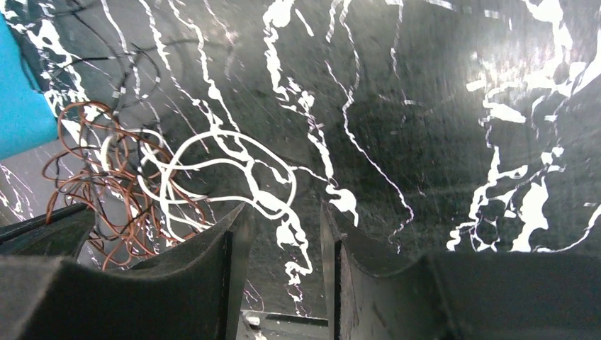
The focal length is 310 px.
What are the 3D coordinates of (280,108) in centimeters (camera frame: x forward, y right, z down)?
(15.6, -1.1, -3.3)

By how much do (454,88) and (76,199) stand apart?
1.030 feet

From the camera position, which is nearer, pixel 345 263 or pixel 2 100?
pixel 345 263

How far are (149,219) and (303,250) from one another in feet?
0.450

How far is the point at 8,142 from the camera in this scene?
0.208 meters

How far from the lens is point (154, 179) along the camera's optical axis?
8.75 inches

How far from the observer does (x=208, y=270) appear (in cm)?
7.6

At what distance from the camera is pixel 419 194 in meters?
0.150

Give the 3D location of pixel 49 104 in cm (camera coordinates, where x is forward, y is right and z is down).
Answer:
(22.6, -18.8, -5.1)

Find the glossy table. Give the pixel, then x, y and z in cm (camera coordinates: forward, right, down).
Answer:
(553, 50), at (10.5, 8.7, -4.2)

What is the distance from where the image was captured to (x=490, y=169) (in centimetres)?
13.2

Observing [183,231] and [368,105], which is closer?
[368,105]

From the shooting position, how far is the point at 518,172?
0.128 meters

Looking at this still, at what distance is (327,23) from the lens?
128mm

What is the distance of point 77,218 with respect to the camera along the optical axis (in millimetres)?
231

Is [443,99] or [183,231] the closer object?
[443,99]

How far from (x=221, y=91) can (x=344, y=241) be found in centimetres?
11.2

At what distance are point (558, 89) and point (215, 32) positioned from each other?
14.5cm

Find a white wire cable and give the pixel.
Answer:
(234,170)
